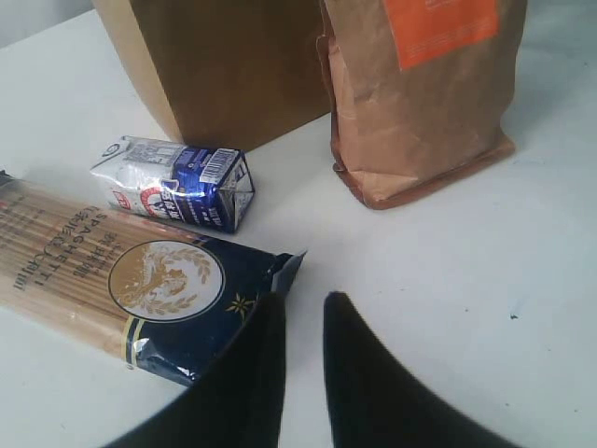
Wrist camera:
> The small blue-white carton — how long is it?
a) 7cm
b) 11cm
b) 11cm
> From where this photo was taken, how far away is the blue spaghetti packet?
a) 18cm
b) 27cm
c) 12cm
d) 8cm
b) 27cm
> Tell me if the small blue-white carton would slide into a 10cm opening without touching the sides.
a) Yes
b) No
a) Yes
> Find the depth of the small blue-white carton.
a) 14cm
b) 6cm
c) 3cm
d) 30cm
d) 30cm
> How long would a straight line from the blue spaghetti packet near (113, 281) to the small blue-white carton near (178, 182) be?
a) 15cm
b) 7cm
b) 7cm
